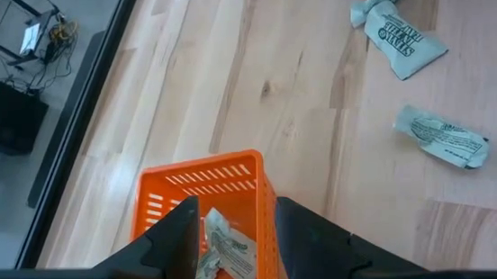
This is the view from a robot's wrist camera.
- i need the depth for the orange basket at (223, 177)
Answer in a sentence.
- The camera is separated from the orange basket by 22.9 centimetres.
- What's the lateral misalignment of the orange basket relative to the jaws? Answer in a sentence.
- Measured sideways from the fingers, the position of the orange basket is 0.1 centimetres to the left.
